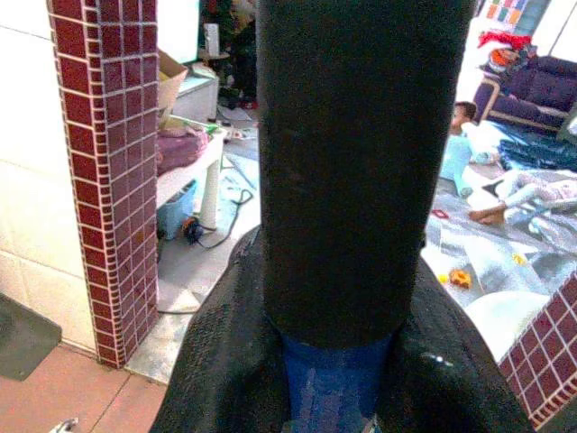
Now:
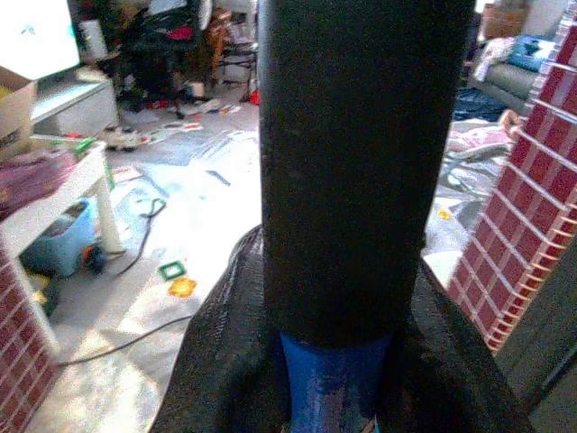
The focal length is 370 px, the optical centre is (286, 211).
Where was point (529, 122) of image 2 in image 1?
out of view
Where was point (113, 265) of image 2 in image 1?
[206, 239]
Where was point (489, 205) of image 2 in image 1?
out of view
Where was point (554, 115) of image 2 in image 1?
out of view
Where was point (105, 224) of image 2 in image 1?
[208, 201]
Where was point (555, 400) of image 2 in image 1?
out of view
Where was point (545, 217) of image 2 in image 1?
out of view
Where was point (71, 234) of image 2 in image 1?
[180, 204]
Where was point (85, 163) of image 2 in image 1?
[212, 145]
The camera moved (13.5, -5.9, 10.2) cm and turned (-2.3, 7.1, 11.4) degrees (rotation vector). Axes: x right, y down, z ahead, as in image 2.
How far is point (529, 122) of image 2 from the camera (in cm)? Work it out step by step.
In image 1: out of view, so can't triangulate
Estimated depth: about 55.0 cm
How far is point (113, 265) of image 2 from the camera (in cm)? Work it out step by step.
In image 1: (206, 239)
Lens distortion: small
With the camera's turn undone = (206, 239) rotated by (2.3, -7.1, -11.4) degrees = (163, 245)
Shift in x = 163 - 113 = 50 px
Pixels from centre = 163 - 286 = -123 px
Depth = (focal length * move right - pixels from centre * move ahead) / shift = (370 * 13.5 - (-123) * 10.2) / 50 = (4995 - (-1254.6)) / 50 = 6249.6 / 50 = 125.0 cm
